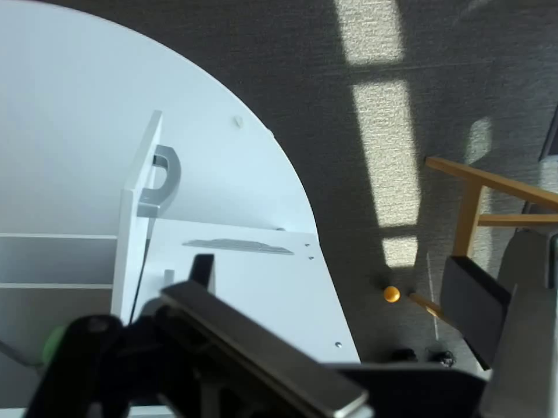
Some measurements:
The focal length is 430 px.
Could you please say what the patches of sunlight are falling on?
The dark floor.

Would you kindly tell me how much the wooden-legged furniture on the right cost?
I'm sorry, but the photo can't show what it cost.

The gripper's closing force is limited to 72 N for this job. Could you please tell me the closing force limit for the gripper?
It is 72 N.

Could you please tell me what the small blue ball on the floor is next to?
The small round object on the floor is actually orange rather than blue, and it is near the wooden legs.

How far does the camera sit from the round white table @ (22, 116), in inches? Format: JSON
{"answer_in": 23.8}

